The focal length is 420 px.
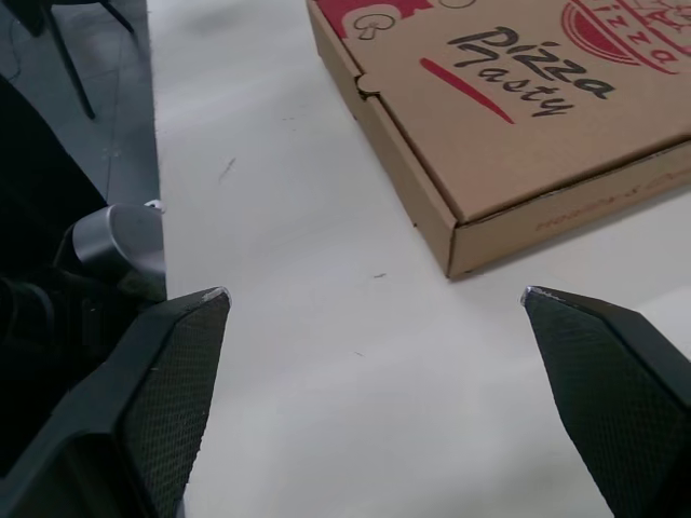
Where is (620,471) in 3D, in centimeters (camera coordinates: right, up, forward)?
(4.5, -3.4, 6.9)

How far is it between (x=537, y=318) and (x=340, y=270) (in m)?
0.113

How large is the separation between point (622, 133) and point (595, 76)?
3.7 cm

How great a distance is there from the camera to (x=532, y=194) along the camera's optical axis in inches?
6.15

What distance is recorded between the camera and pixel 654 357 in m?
0.065

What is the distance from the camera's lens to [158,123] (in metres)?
0.279

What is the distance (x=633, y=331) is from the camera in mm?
71

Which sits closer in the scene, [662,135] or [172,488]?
[172,488]

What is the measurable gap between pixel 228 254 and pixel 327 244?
54mm

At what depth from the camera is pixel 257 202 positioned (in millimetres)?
230

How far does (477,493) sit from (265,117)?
225 mm

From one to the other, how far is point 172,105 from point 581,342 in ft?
0.945

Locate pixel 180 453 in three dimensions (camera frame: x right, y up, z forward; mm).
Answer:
(-28, -32, 72)

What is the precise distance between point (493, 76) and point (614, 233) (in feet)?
0.288

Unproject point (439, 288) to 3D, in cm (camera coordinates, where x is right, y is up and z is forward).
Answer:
(4.1, -1.2, 18.5)

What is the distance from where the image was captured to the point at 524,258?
7.23 inches

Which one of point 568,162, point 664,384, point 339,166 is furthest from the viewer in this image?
point 339,166

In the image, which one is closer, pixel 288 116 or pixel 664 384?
pixel 664 384

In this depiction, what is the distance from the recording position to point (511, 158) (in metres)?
0.165

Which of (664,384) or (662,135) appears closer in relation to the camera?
(664,384)

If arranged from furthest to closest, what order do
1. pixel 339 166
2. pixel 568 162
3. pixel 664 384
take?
1. pixel 339 166
2. pixel 568 162
3. pixel 664 384

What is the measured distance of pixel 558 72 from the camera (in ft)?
0.617

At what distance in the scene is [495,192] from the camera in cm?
15.7
